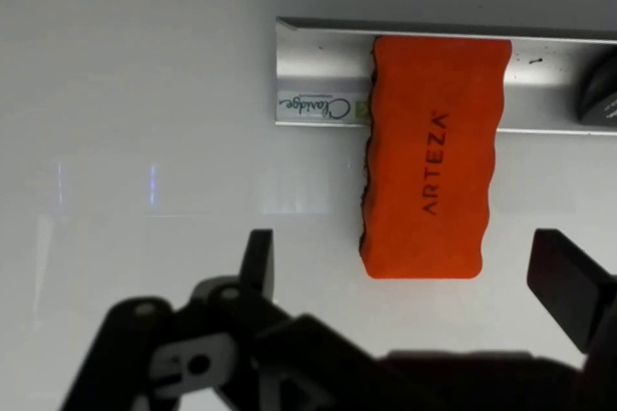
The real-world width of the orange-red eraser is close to 5.6 cm.
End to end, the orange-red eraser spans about 10.6 cm.
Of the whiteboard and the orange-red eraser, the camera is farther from the whiteboard.
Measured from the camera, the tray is 23.6 cm away.
